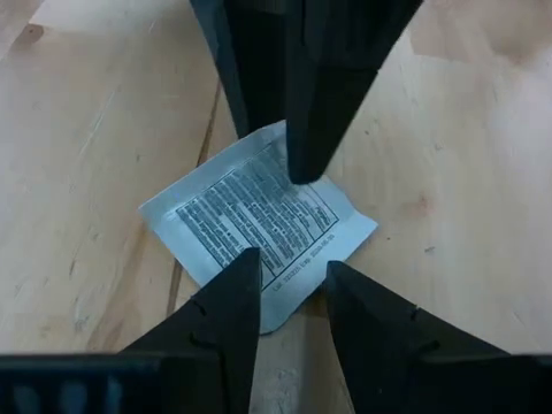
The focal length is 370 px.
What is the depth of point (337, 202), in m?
0.111
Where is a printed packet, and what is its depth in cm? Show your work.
Location: (255, 225)
Edges: (204, 163), (316, 286)
Size in the image = √((316 − 204)² + (286 − 163)²) = 166 px
Physical size ≈ 4.7 cm
Depth = focal length × physical size ÷ size in the image = 370 × 4.7 ÷ 166 = 10.5 cm
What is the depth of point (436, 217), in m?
0.113
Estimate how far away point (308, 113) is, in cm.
9.3
